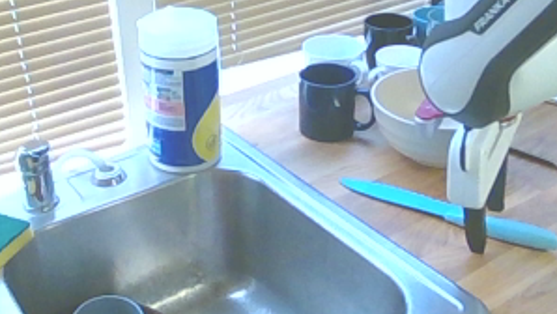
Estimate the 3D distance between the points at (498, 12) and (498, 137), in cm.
27.0
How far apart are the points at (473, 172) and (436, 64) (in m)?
0.158
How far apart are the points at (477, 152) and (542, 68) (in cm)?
13.6
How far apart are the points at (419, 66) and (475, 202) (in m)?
0.176
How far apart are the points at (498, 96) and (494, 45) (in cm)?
5.0
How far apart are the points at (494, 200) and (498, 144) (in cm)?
13.2
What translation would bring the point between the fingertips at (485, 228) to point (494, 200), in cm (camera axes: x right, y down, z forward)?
2.0, -2.9, 2.3
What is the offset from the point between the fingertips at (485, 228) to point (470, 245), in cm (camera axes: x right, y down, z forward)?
-3.1, 1.1, -3.7
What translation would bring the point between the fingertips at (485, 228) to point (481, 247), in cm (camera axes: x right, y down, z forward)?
-2.1, 1.1, -4.4
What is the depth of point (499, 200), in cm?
89.9
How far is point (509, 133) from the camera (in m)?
0.846
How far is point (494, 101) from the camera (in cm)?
62.2
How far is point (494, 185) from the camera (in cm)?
89.4
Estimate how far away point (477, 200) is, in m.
0.754
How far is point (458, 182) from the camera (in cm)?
75.6
